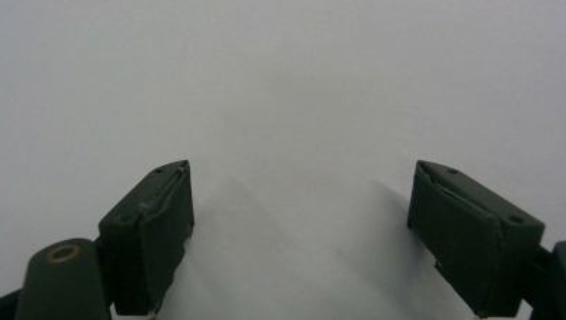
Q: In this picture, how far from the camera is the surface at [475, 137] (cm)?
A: around 13.0 cm
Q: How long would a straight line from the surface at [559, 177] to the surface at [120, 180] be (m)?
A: around 0.169 m
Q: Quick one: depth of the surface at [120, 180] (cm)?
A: around 11.5 cm
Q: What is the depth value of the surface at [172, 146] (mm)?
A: around 123 mm
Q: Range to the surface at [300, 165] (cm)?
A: around 12.1 cm
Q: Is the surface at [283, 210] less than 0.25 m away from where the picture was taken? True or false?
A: true
